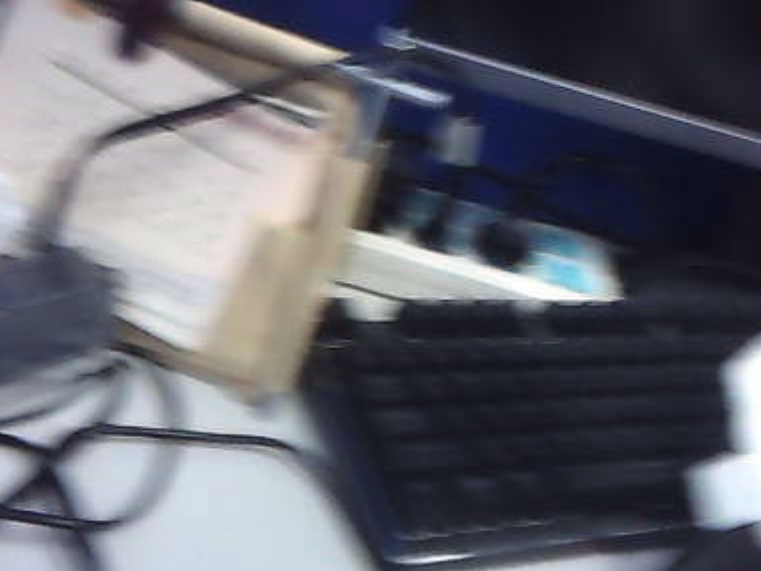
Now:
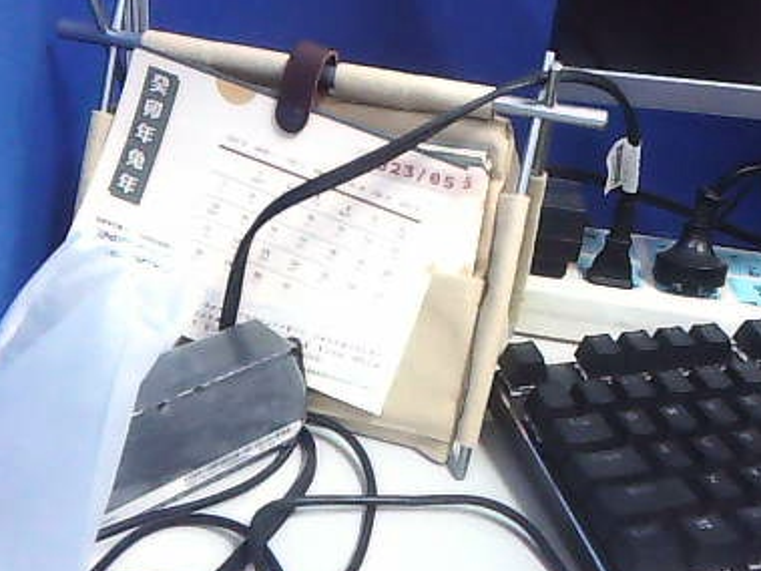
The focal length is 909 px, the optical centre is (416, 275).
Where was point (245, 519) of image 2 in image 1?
[44, 442]
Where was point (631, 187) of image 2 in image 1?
[463, 162]
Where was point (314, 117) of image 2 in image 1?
[158, 49]
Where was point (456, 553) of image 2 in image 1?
[250, 492]
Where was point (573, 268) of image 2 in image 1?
[402, 228]
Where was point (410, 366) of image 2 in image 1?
[230, 310]
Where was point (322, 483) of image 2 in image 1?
[126, 414]
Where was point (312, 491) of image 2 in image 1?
[115, 421]
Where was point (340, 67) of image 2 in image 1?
[190, 4]
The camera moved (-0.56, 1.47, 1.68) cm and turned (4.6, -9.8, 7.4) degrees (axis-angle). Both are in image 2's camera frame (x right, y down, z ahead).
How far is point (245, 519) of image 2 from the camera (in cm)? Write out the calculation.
Same point in image 1: (44, 442)
Lens distortion: small
Without the rotation = (44, 442) rotated by (-4.6, 9.8, -7.4) degrees = (237, 544)
Parallax in y = 544 - 519 = 25 px
Pixels from centre = 544 - 275 = 269 px
Depth = (focal length * move down - pixels from centre * move ahead) / parallax = (909 * 1.47 - 269 * 1.68) / 25 = (1336.23 - 451.92) / 25 = 884.31 / 25 = 35.4 cm
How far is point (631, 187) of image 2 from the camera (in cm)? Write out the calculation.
Same point in image 1: (463, 162)
Lens distortion: small
Without the rotation = (463, 162) rotated by (-4.6, 9.8, -7.4) degrees = (610, 218)
Parallax in y = 218 - 187 = 31 px
Pixels from centre = 218 - 275 = -57 px
Depth = (focal length * move down - pixels from centre * move ahead) / parallax = (909 * 1.47 - (-57) * 1.68) / 31 = (1336.23 - (-95.76)) / 31 = 1431.99 / 31 = 46.2 cm
